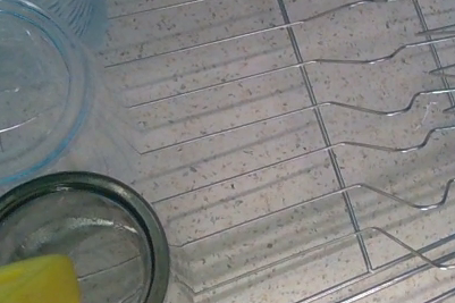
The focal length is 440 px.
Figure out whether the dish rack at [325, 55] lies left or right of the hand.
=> Right
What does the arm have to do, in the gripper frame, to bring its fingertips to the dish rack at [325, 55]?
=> Right by 38 millimetres, then down by 38 millimetres, then forward by 261 millimetres
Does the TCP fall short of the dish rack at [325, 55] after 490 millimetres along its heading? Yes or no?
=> No
